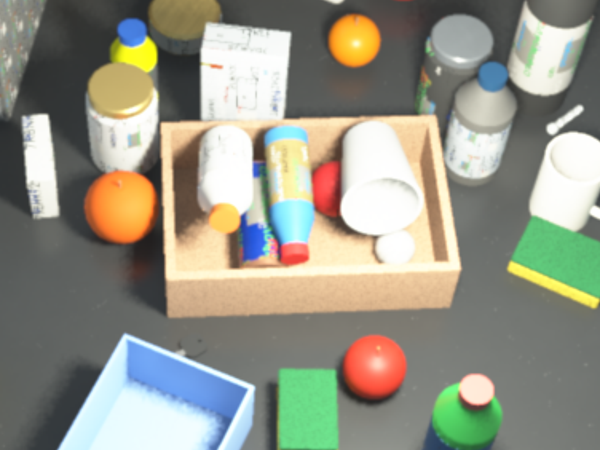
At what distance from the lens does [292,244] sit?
145.0cm

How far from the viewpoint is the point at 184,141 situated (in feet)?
5.069

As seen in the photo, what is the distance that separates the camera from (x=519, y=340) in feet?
4.891

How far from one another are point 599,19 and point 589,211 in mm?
313

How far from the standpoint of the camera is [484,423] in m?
1.291

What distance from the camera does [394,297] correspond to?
1.483m

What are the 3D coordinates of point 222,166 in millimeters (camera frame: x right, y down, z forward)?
(-79, -60, 1451)

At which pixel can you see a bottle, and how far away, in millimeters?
(460,434), 1294 millimeters

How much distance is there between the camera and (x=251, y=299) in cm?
146.4

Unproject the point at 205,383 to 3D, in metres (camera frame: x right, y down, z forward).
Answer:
(-0.093, 0.156, 1.379)

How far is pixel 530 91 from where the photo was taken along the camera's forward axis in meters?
1.630

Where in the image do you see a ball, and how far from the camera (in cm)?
(394,248), 149.8 cm

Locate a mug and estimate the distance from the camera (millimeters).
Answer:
[575,197], 1515 millimeters

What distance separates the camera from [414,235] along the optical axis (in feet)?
5.102
